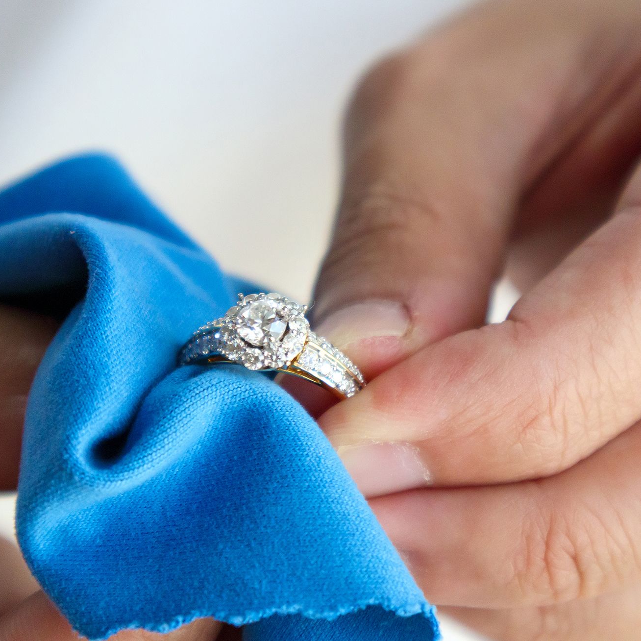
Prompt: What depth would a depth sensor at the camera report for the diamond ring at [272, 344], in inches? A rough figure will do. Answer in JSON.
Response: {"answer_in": 6}

